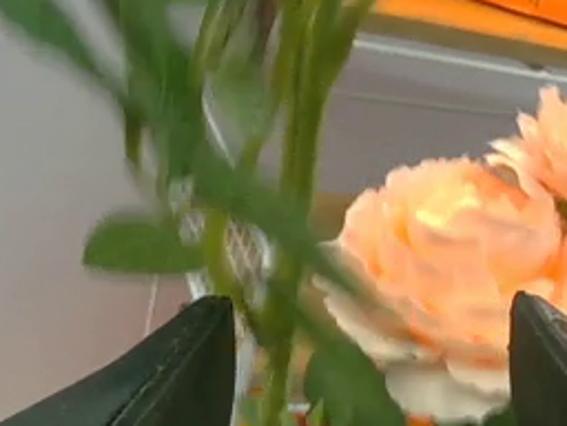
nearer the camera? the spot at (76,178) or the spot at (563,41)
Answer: The spot at (563,41)
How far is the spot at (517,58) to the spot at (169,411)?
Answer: 26.8 cm
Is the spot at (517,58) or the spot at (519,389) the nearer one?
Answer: The spot at (519,389)
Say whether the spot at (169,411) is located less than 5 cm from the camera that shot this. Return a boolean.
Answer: False
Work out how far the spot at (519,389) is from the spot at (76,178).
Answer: 46.9 cm
